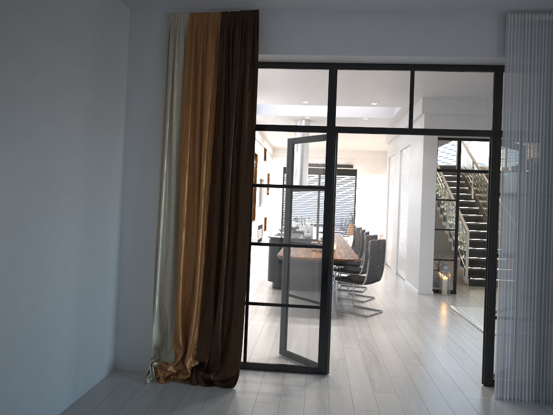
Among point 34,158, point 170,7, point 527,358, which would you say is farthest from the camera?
point 170,7

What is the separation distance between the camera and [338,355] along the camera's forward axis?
467 cm

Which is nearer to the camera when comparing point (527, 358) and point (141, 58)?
point (527, 358)

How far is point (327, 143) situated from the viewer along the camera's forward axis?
164 inches

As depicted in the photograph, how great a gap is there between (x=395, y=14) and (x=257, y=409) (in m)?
3.24

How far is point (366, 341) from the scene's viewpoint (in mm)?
5183

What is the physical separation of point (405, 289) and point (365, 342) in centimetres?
366

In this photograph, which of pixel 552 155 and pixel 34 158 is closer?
pixel 34 158

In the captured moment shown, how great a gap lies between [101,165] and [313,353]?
2354mm

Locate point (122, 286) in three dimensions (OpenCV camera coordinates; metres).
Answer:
(-1.31, 0.78, 4.08)

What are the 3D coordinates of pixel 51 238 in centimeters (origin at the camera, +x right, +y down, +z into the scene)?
(-142, 28, 303)

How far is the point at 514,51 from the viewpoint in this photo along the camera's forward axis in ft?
12.4

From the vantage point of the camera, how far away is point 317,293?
4156mm

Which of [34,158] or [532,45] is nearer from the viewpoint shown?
[34,158]

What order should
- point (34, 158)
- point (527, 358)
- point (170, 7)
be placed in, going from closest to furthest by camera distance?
point (34, 158) → point (527, 358) → point (170, 7)

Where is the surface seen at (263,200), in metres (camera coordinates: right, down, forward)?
(-0.11, 0.05, 4.21)

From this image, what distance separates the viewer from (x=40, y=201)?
290 cm

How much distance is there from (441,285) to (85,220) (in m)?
6.41

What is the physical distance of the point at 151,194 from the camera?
4.07m

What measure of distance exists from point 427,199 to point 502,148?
448 cm

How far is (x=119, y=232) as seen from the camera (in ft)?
13.3

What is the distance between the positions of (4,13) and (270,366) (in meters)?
3.25

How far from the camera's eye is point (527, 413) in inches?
138
